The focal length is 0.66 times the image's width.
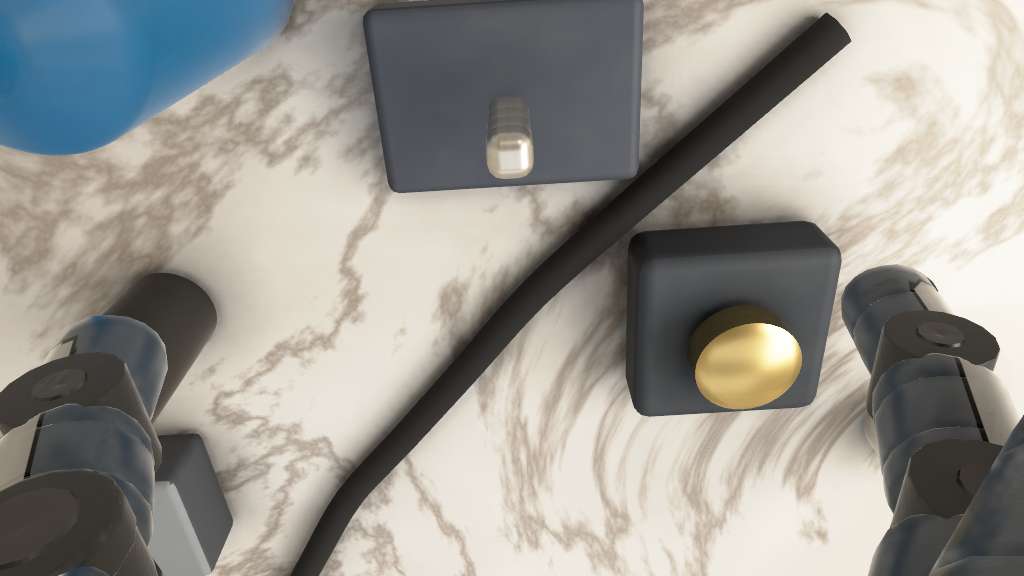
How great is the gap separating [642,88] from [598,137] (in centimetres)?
4.3

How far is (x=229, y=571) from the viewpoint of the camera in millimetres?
538

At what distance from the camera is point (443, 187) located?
35.2 centimetres

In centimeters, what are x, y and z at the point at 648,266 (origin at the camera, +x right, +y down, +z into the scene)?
(7.2, -1.1, 36.2)

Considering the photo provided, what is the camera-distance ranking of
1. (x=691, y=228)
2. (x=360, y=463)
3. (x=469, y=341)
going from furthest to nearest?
(x=360, y=463) > (x=469, y=341) > (x=691, y=228)

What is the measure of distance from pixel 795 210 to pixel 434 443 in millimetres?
277

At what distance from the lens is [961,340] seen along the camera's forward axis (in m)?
0.106

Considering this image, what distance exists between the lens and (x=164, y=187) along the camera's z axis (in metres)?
0.381

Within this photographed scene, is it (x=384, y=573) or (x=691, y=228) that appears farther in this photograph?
(x=384, y=573)

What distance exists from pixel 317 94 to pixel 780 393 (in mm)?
292

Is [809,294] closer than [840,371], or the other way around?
[809,294]

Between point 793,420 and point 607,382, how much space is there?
0.134 m

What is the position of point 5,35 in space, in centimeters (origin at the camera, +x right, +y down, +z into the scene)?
(-12.3, -6.2, 16.7)

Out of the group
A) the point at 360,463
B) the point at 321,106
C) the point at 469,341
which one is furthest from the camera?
the point at 360,463

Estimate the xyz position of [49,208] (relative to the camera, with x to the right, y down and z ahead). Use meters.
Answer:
(-0.260, -0.045, 0.386)

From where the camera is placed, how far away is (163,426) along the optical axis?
0.465 m

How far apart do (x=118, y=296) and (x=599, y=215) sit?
11.49 inches

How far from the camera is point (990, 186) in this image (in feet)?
1.272

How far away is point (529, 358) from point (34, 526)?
36.6 cm

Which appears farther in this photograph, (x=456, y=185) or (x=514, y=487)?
(x=514, y=487)

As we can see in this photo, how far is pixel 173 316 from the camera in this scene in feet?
1.238

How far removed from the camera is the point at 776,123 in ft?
1.208

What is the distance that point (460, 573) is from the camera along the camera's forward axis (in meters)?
0.543
